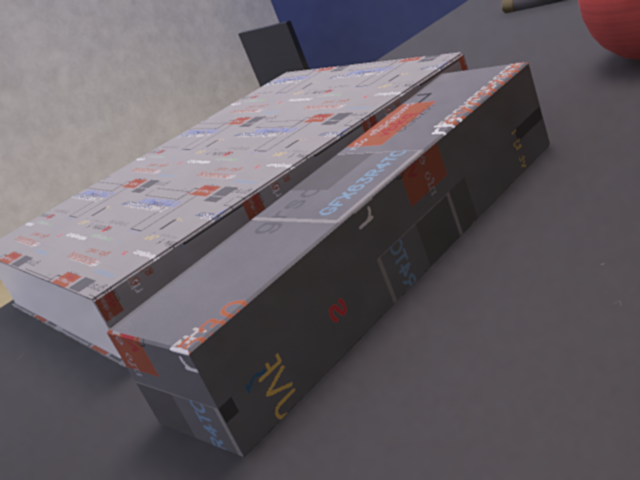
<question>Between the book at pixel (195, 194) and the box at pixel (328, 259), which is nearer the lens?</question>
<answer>the box</answer>
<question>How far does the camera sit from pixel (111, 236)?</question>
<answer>33.5 centimetres</answer>
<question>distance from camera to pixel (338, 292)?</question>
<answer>24.6 centimetres</answer>
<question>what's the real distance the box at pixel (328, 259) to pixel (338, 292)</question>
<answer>1.2 centimetres</answer>
